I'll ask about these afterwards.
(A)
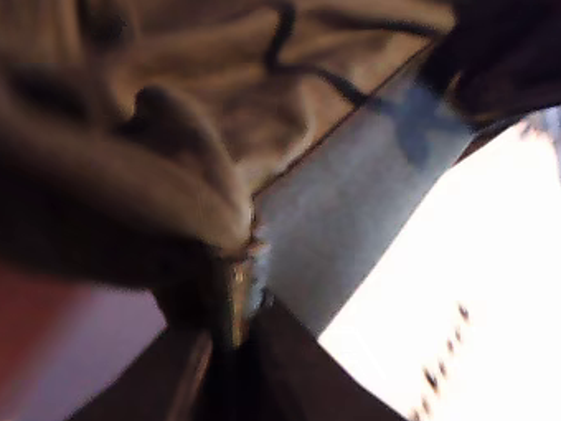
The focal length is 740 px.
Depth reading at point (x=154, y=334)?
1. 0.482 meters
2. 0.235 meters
2

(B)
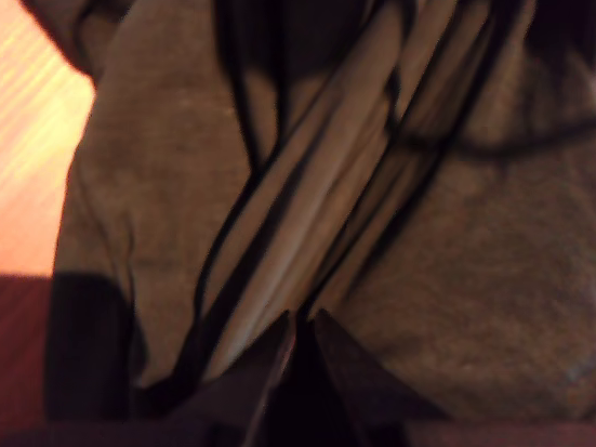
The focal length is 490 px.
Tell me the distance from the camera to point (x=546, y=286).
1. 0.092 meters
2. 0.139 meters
2

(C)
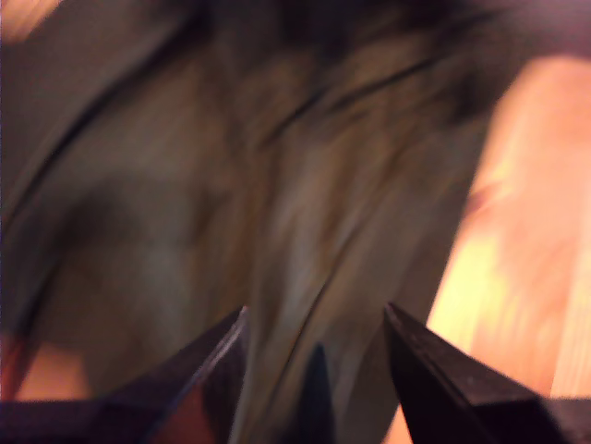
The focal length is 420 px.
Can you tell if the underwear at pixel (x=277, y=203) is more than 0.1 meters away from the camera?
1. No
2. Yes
2

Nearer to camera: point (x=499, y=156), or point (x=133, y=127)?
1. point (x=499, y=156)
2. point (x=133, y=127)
2

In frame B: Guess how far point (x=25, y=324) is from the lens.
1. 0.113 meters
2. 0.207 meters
1

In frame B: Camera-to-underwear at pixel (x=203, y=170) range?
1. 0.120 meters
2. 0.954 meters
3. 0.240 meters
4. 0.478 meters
1

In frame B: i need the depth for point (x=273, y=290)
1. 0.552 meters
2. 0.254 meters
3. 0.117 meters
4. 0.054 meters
3

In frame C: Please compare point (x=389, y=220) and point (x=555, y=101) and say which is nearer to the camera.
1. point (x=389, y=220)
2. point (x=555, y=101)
1

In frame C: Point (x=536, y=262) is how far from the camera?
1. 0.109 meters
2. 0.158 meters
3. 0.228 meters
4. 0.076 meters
3

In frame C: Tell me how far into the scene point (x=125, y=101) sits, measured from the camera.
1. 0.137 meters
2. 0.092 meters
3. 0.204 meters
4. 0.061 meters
3

